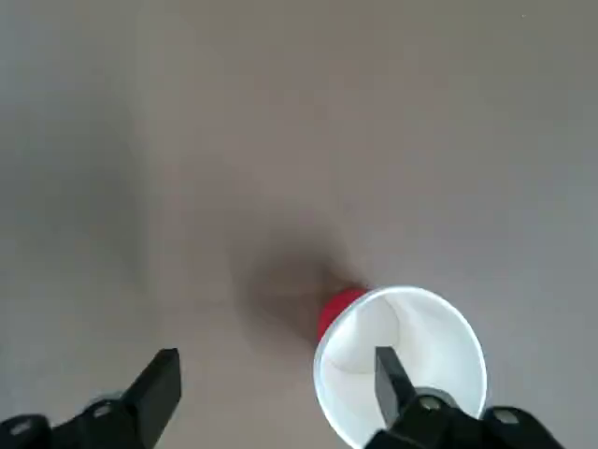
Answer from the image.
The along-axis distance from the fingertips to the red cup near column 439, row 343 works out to 1.4 inches.
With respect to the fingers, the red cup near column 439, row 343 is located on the right.
